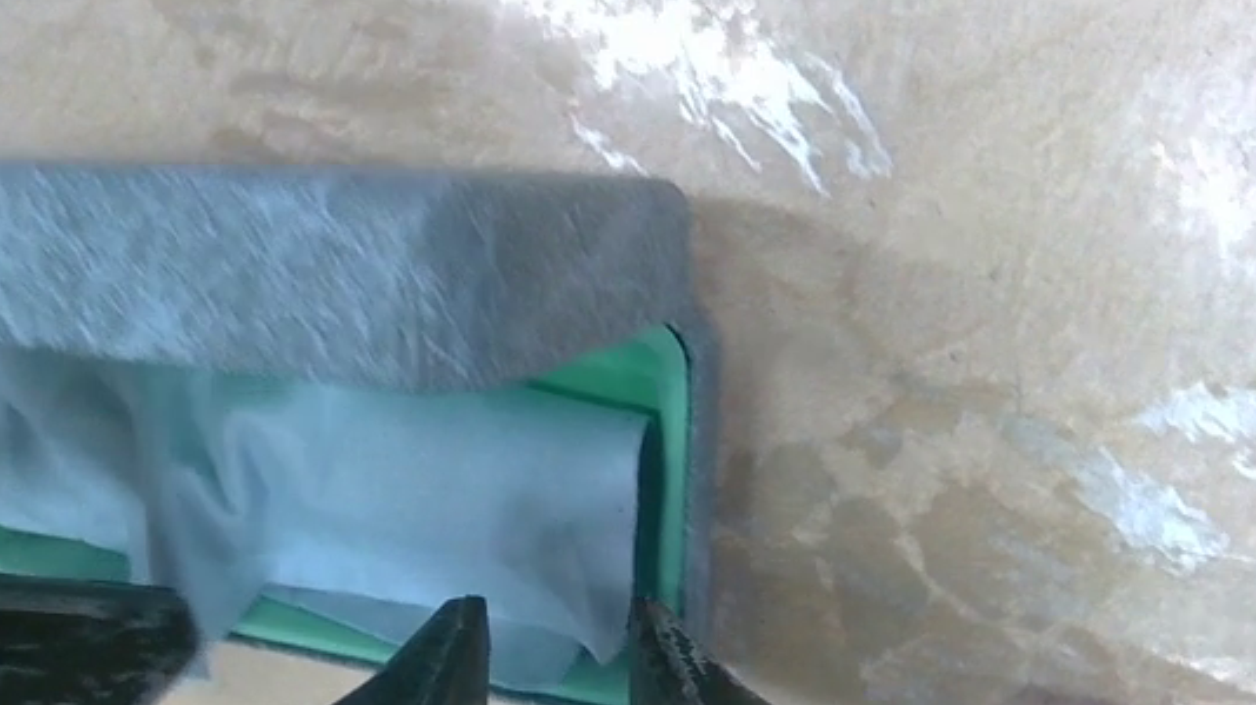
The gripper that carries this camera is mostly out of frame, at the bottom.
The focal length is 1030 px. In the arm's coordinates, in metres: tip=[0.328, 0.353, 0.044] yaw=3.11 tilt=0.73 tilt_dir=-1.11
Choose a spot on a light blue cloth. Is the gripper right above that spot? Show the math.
Light blue cloth: pixel (346, 501)
Spot straight below the gripper: (584, 650)
Error right in the picture: about -0.040 m
Error up in the picture: about 0.022 m
Picture right, in the arm's axes = (cos(yaw), sin(yaw)) = (cos(3.11), sin(3.11)) = (-1.000, 0.032)
Picture up, in the arm's axes = (-sin(yaw), cos(yaw)) = (-0.032, -1.000)
Move = error right * picture right + error up * picture up = -0.040 * (-1.000, 0.032) + 0.022 * (-0.032, -1.000) = (0.039, -0.023) m
New position = tip + move = (0.328, 0.353) + (0.039, -0.023) = (0.367, 0.330) m
Length of the move = sqrt(0.039^2 + (-0.023)^2) = 0.045 m
Lined up (within 0.02 m)? 0.045 >= 0.02, so no
